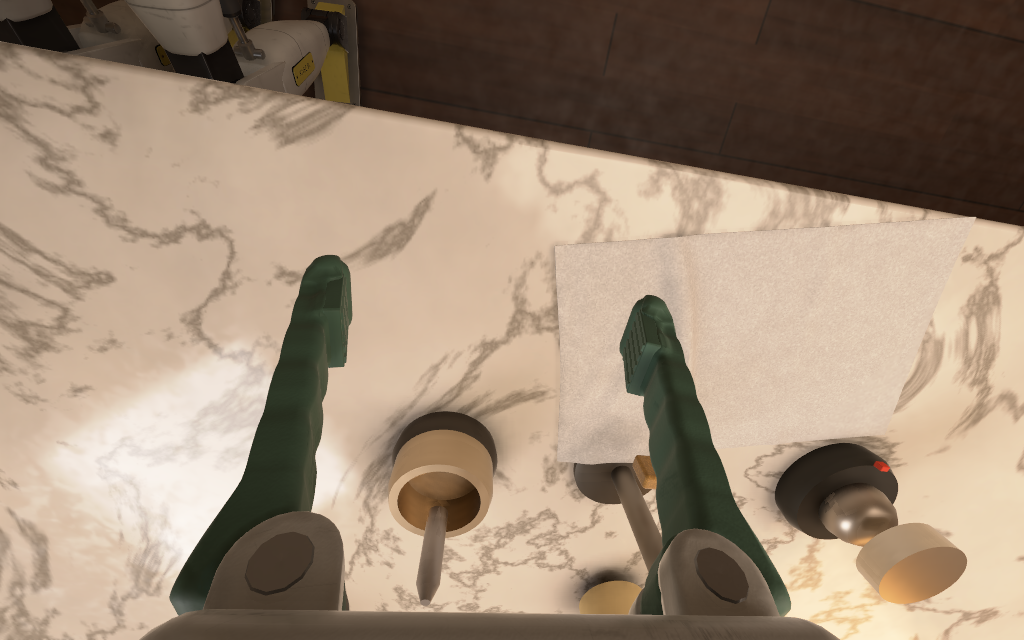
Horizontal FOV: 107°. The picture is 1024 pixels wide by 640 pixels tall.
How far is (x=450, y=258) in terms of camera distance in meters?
0.376

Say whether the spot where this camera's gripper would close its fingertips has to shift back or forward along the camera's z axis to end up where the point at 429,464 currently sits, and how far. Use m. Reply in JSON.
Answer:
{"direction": "forward", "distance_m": 0.201}

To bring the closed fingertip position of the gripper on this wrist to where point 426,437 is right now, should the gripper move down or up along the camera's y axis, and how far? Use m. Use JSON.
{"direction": "down", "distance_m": 0.133}

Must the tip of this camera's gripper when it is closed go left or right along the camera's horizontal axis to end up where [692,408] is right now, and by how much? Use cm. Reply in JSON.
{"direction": "right", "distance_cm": 6.3}

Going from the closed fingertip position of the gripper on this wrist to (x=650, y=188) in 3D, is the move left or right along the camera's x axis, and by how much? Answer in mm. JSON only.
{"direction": "right", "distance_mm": 139}

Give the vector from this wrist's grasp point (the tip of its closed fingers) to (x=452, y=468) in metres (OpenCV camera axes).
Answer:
(-0.051, 0.154, 0.204)

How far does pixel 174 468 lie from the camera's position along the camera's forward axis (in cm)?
45.3

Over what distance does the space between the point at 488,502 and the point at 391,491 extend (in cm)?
10.0

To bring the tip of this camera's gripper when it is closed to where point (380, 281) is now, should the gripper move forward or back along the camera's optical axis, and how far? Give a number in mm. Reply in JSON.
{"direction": "forward", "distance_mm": 204}

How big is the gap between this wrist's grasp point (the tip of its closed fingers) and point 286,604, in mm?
132

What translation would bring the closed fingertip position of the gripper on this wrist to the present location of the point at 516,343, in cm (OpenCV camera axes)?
(1.3, 3.2, 23.9)

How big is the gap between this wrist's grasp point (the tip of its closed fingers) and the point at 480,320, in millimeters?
228

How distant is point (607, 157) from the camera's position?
0.349 m

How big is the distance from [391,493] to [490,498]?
0.102 m

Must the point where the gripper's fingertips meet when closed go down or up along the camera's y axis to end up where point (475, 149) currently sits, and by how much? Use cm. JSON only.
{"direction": "up", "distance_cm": 14.6}

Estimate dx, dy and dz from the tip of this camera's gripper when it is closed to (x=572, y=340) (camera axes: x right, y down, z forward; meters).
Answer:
(0.074, 0.029, 0.240)

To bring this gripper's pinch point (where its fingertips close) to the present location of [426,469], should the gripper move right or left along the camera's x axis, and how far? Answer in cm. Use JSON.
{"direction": "left", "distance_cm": 7.7}

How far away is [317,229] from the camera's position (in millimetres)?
358

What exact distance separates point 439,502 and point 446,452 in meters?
0.102

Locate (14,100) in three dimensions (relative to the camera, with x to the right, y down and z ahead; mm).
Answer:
(-399, -176, 306)
